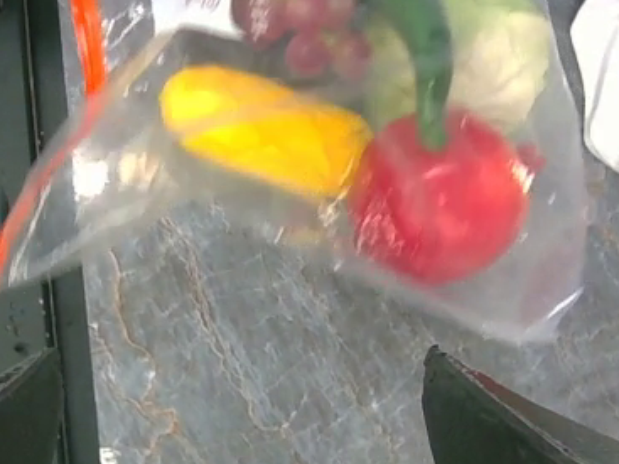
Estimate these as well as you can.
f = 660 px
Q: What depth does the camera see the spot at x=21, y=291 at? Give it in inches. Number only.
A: 13.3
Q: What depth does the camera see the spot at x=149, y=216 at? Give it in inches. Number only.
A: 14.1
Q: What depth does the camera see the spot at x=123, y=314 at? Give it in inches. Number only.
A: 13.7
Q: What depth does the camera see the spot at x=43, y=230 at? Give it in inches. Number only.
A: 13.5
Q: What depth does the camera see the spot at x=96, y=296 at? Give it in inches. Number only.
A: 13.7
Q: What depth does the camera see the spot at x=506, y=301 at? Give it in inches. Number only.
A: 15.5
